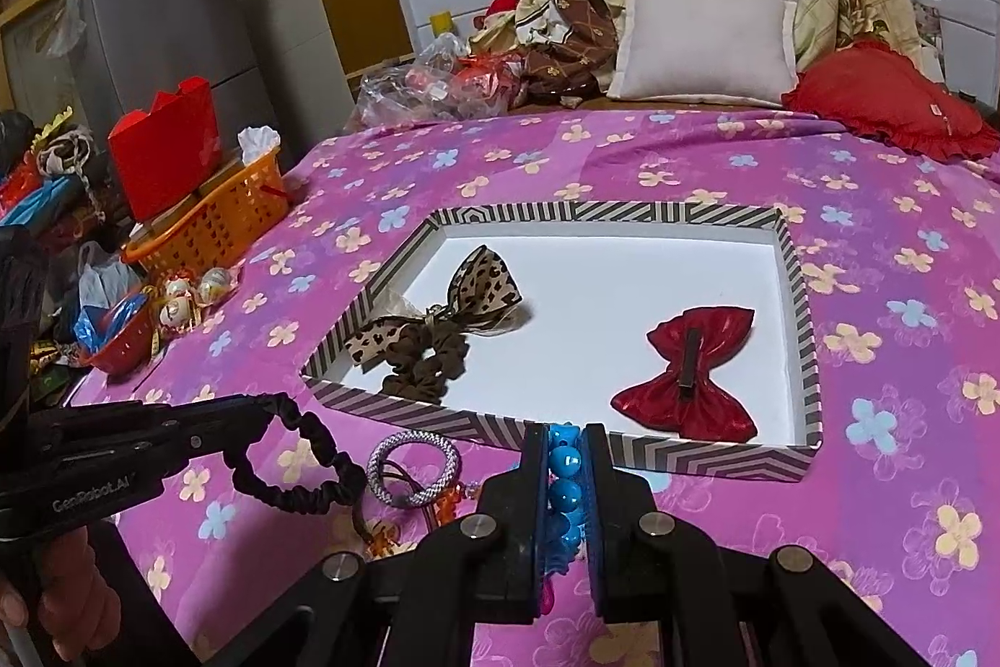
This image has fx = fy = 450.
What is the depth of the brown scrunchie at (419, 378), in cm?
30.9
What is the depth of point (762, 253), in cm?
33.6
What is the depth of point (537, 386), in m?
0.281
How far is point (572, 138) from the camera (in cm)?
60.1
